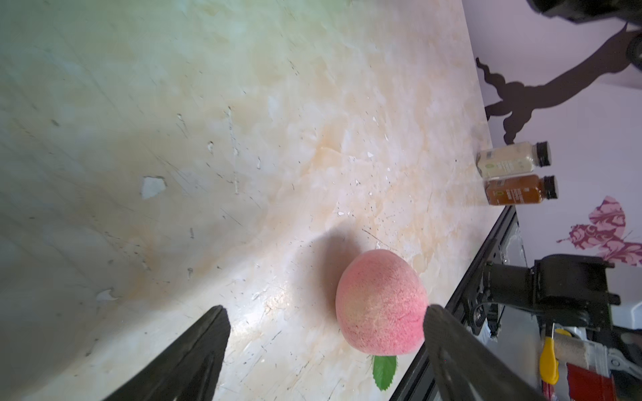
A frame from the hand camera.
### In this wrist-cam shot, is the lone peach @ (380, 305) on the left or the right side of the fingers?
right

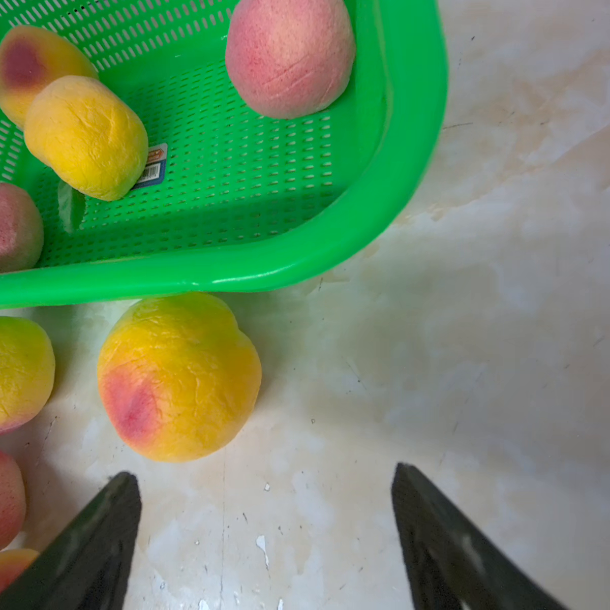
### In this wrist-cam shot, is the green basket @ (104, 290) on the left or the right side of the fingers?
left

